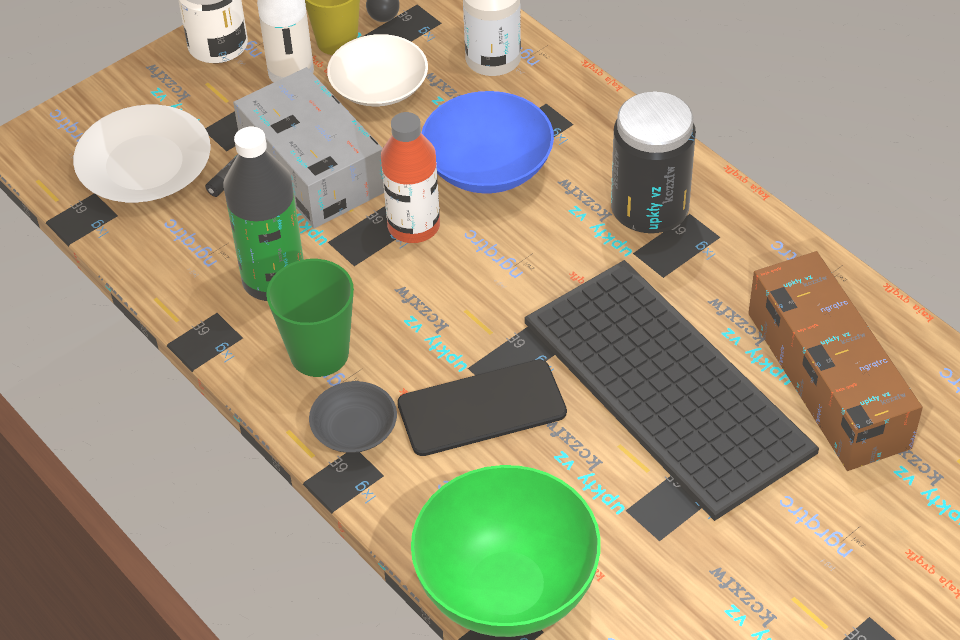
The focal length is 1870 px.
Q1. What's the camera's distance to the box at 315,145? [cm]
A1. about 200 centimetres

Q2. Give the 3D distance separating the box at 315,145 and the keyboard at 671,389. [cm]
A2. about 47 centimetres

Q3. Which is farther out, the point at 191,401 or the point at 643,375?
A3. the point at 191,401

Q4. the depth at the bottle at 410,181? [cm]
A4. about 193 centimetres

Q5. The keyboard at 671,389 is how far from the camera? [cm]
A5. about 184 centimetres

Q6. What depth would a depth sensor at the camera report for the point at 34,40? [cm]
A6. about 317 centimetres

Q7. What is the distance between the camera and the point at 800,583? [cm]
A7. about 172 centimetres

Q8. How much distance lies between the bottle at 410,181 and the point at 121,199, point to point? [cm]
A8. about 33 centimetres

